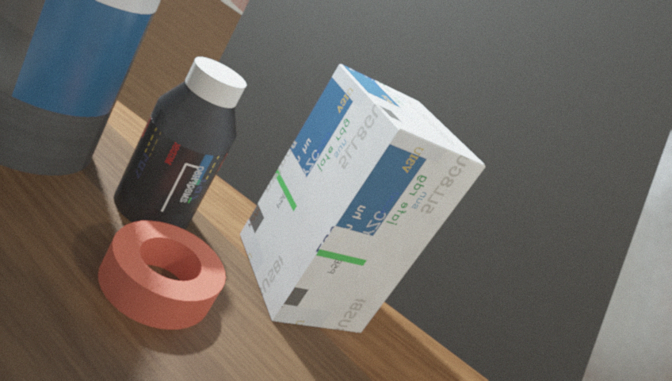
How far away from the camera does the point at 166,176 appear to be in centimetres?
30.2

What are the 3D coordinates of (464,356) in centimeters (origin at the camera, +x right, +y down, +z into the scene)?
(15.0, 19.3, 64.5)

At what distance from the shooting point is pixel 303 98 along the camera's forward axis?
0.642 meters

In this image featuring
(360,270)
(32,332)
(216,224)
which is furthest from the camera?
(216,224)

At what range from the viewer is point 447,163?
287mm

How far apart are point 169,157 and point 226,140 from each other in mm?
32

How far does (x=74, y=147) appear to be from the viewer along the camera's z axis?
0.309m

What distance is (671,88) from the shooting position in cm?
52.1

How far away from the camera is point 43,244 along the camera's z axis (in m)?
0.264

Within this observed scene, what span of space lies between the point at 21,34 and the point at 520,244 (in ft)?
1.638

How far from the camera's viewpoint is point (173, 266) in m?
0.295

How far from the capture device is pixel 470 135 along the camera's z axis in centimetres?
59.0

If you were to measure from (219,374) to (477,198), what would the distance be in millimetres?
411

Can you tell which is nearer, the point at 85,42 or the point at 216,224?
the point at 85,42

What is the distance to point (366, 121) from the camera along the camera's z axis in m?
0.284

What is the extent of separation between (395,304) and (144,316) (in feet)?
1.450

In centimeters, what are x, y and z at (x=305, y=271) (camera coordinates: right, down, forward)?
(-1.6, 4.3, 29.4)

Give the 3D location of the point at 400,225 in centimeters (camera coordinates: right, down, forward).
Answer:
(3.5, 1.9, 30.1)

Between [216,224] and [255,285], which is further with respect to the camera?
[216,224]

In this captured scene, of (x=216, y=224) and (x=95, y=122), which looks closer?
(x=95, y=122)

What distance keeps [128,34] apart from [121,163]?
10.1 cm

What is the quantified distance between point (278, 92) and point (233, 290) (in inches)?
14.95

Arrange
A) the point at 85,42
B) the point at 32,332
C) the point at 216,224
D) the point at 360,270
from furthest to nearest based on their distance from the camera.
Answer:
the point at 216,224, the point at 360,270, the point at 85,42, the point at 32,332
